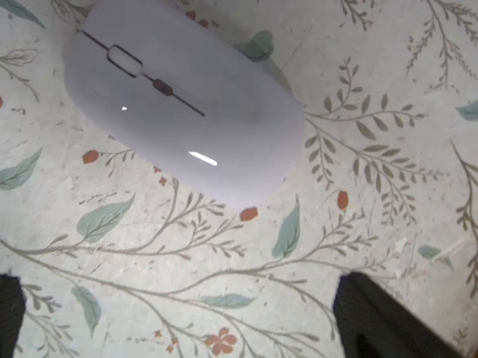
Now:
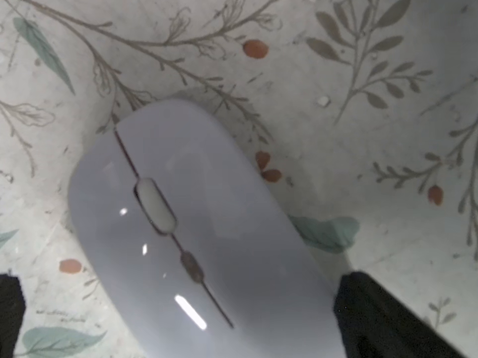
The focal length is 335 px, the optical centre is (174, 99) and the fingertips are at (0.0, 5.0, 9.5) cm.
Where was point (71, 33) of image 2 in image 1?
out of view
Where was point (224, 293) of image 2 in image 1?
[190, 94]
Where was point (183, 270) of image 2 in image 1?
[157, 91]
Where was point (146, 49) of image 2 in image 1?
out of view
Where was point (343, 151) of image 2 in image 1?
out of view
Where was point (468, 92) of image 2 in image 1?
out of view
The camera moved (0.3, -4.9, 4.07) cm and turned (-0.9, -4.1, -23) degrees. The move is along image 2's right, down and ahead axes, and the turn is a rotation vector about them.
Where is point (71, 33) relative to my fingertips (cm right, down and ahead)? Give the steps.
In image 1: out of view, so can't triangulate
Estimated depth ≈ 11.0 cm
Right of the camera ≈ -3.4 cm
Down from the camera ≈ -2.0 cm
From the fingertips = (right, down, depth) - fingertips = (-3.4, -2.0, 11.0) - (0.0, 5.0, 9.5) = (-3.4, -7.0, 1.5) cm
If I closed now, would that point be between the fingertips? no
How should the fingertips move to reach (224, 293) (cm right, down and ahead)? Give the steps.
In image 1: (190, 94)
Lens distortion: small
Without the rotation = (190, 94) rotated by (0.9, 4.1, 23) degrees = (215, 100)
Disparity in y = 100 - 293 = -193 px
Pixels from centre = 100 - 99 = 1 px
Depth = (focal length · move down - pixels from centre · move ahead) / disparity = (335 · (-4.9) - 1 · 4.07) / (-193) = (-1641.5 - 4.07) / (-193) = -1645.57 / (-193) = 8.5 cm
Right of the camera ≈ 1.3 cm
Down from the camera ≈ 4.6 cm
From the fingertips = (right, down, depth) - fingertips = (1.3, 4.6, 8.5) - (0.0, 5.0, 9.5) = (1.3, -0.4, -1.0) cm
If I closed now, would that point be between the fingertips? yes
